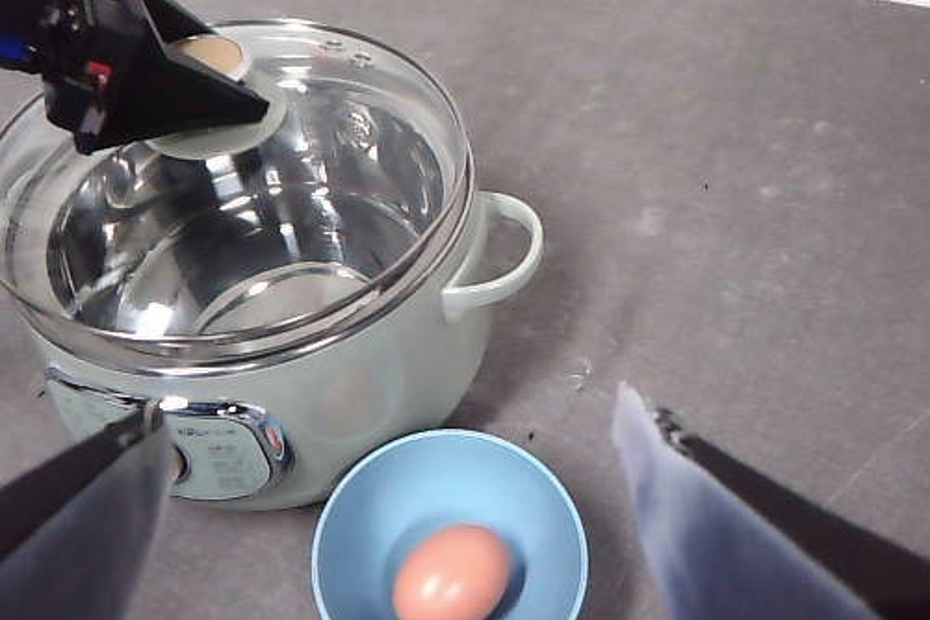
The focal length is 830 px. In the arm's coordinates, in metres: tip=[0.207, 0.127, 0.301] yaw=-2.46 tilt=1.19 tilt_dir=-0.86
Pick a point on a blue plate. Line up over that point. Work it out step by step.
Blue plate: pixel (351, 555)
Spot straight below the gripper: below the image
Error right in the image: about -0.038 m
Error up in the image: about 0.115 m
Image right, in the arm's axes = (cos(yaw), sin(yaw)) = (cos(-2.46), sin(-2.46)) = (-0.777, -0.630)
Image up, in the arm's axes = (-sin(yaw), cos(yaw)) = (0.630, -0.777)
Move = error right * image right + error up * image up = -0.038 * (-0.777, -0.630) + 0.115 * (0.630, -0.777) = (0.102, -0.065) m
Target = tip + move = (0.207, 0.127) + (0.102, -0.065) = (0.309, 0.062) m
Distance to move = sqrt(0.102^2 + (-0.065)^2) = 0.121 m
Lined up already (within 0.02 m)? 0.121 >= 0.02, so no
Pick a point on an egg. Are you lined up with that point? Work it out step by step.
Egg: pixel (452, 578)
Spot straight below the gripper: below the image
Error right in the image: about 0.008 m
Error up in the image: about 0.098 m
Image right, in the arm's axes = (cos(yaw), sin(yaw)) = (cos(-2.46), sin(-2.46)) = (-0.777, -0.630)
Image up, in the arm's axes = (-sin(yaw), cos(yaw)) = (0.630, -0.777)
Move = error right * image right + error up * image up = 0.008 * (-0.777, -0.630) + 0.098 * (0.630, -0.777) = (0.056, -0.081) m
Target = tip + move = (0.207, 0.127) + (0.056, -0.081) = (0.263, 0.046) m
Distance to move = sqrt(0.056^2 + (-0.081)^2) = 0.098 m
Lined up (within 0.02 m)? 0.098 >= 0.02, so no
